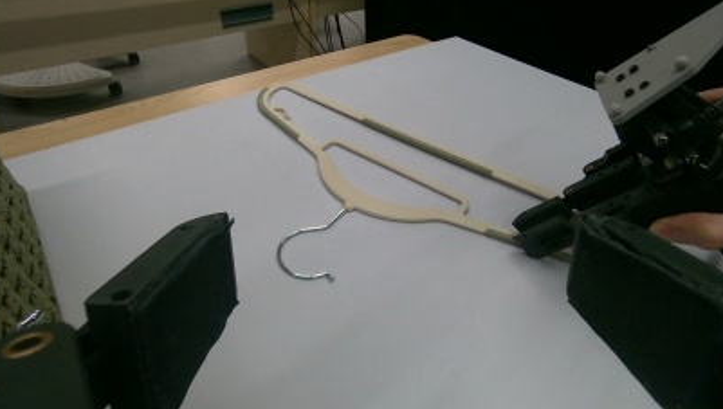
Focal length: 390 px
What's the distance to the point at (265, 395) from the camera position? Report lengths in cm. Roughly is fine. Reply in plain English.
The depth is 21 centimetres.

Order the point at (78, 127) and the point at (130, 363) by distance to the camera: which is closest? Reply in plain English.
It's the point at (130, 363).

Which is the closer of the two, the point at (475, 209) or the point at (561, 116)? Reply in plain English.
The nearer one is the point at (475, 209).

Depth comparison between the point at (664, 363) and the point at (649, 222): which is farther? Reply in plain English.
I'd go with the point at (649, 222).

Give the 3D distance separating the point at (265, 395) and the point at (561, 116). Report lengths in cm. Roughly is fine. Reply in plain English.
The distance is about 44 centimetres.

